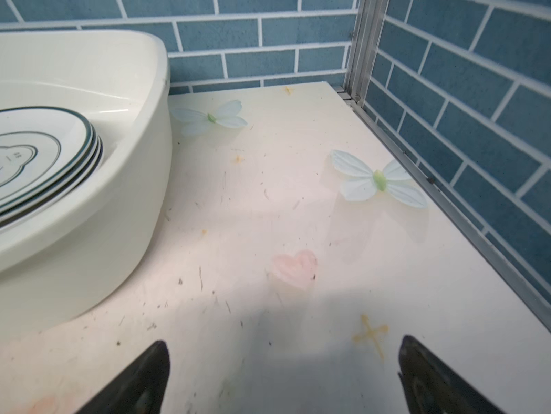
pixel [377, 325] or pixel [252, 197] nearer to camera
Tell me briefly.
Pixel [377, 325], by the look of it.
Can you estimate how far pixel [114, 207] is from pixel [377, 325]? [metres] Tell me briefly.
Close to 0.177 m.
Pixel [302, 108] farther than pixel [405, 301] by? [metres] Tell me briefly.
About 0.186 m further away.
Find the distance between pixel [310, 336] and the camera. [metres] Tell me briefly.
Roughly 0.152 m from the viewpoint.
